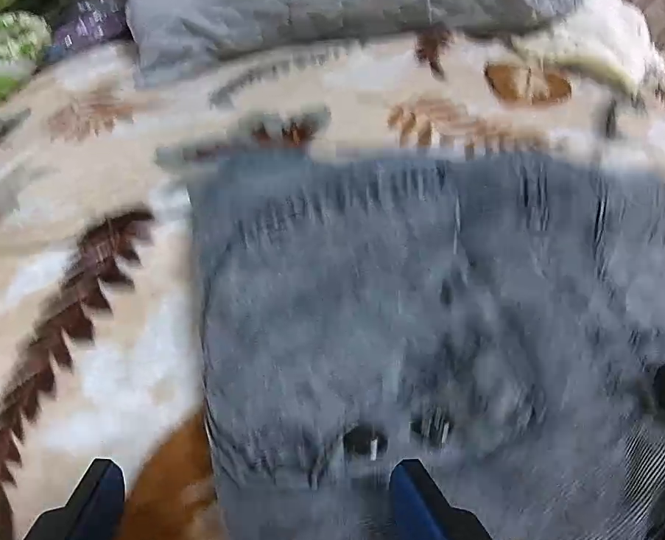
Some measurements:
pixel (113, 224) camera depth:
11.0 inches.
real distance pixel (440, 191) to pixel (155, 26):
17.3 inches.
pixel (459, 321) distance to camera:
6.4 inches.
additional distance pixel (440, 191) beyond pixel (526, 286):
1.2 inches.
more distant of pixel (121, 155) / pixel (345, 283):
Pixel (121, 155).
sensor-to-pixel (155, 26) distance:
17.9 inches.
